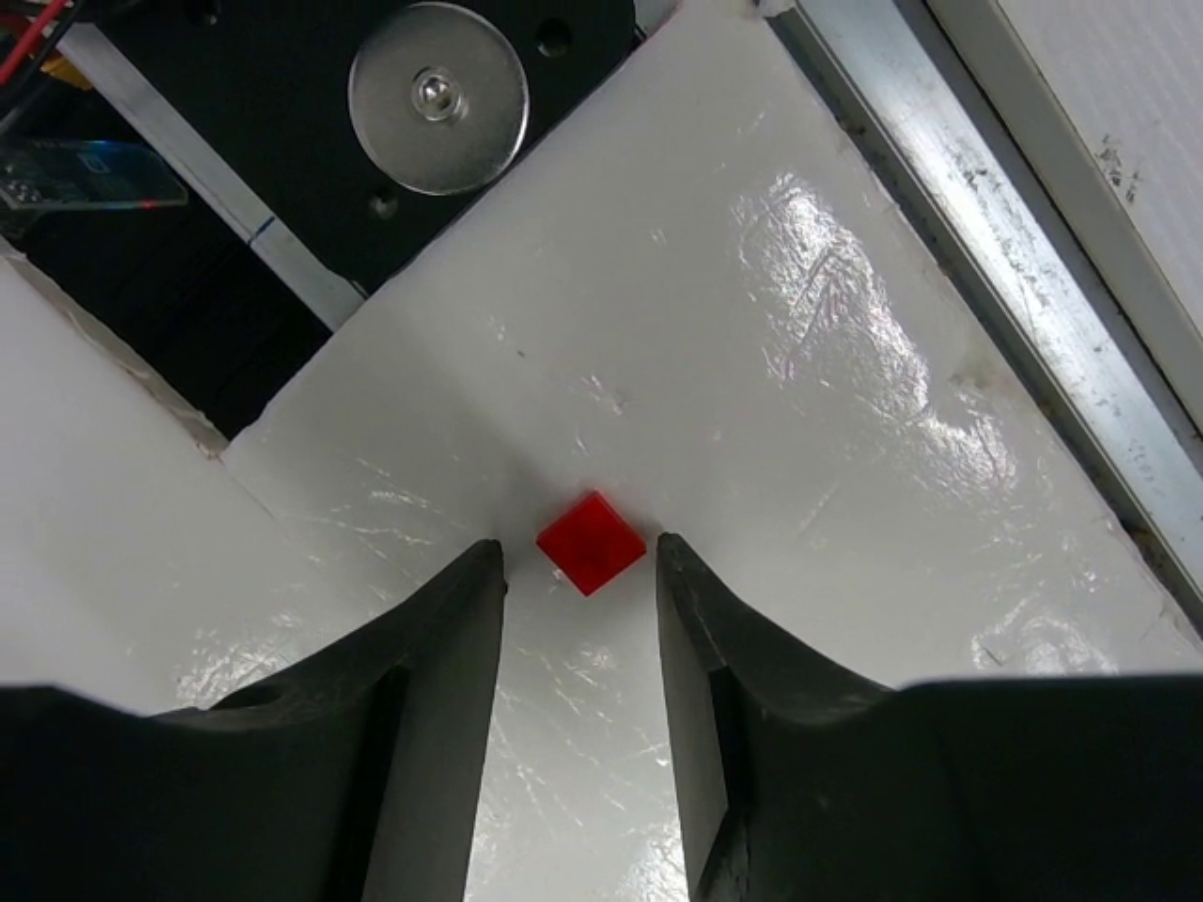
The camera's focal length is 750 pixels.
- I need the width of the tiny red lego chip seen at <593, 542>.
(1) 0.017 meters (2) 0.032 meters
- (1) 0.017 meters
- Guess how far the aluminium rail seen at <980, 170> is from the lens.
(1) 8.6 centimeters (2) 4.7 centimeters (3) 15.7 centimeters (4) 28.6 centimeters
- (3) 15.7 centimeters
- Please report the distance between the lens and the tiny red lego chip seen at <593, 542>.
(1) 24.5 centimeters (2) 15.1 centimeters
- (2) 15.1 centimeters
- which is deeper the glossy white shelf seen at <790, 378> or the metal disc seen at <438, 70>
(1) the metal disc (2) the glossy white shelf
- (2) the glossy white shelf
